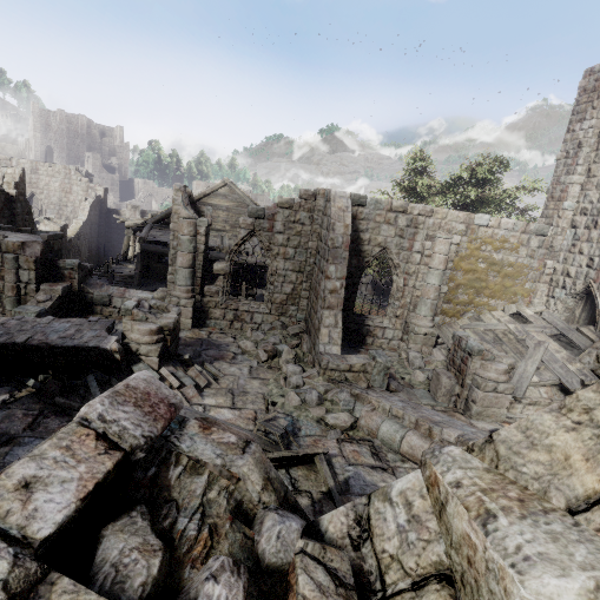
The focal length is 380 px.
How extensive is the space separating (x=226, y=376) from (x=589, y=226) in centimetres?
1455

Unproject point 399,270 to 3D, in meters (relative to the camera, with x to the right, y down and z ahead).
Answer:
(4.04, -1.19, 15.96)

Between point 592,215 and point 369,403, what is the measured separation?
11985mm

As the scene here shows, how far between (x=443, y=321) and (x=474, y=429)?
8.18 m

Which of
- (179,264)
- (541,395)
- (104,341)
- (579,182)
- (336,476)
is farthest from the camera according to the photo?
(579,182)

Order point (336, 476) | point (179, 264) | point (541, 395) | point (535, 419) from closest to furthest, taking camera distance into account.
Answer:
point (535, 419), point (336, 476), point (541, 395), point (179, 264)

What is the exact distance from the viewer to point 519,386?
12.3 metres

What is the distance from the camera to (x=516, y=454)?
72.4 inches

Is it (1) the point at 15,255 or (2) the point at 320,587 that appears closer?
(2) the point at 320,587

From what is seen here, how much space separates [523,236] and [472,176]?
321 inches

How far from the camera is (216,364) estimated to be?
39.4 feet

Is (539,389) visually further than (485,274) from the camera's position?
No

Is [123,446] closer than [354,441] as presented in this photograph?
Yes

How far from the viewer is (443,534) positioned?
5.54 ft

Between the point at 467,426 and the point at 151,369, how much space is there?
7.94 meters

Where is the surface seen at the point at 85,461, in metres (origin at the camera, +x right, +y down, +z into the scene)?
(-0.75, 0.57, 1.26)

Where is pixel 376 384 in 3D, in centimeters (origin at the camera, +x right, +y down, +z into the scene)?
(226, 256, 1138)

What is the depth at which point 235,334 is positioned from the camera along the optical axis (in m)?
15.1

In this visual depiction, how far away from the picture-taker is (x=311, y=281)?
15052mm

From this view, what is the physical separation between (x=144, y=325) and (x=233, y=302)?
241 inches

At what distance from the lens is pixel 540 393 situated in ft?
40.9

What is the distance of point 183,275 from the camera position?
46.8ft

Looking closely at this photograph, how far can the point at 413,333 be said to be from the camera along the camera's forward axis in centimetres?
1597
